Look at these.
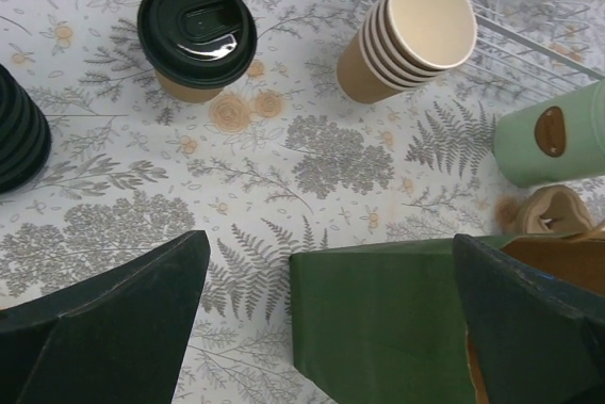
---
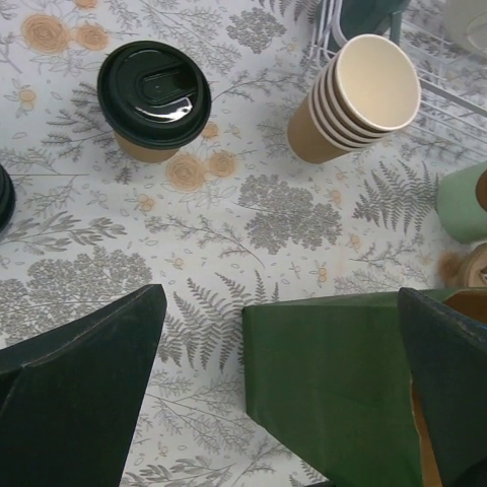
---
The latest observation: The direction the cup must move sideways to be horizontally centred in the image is right.
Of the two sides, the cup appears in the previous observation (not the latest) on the left.
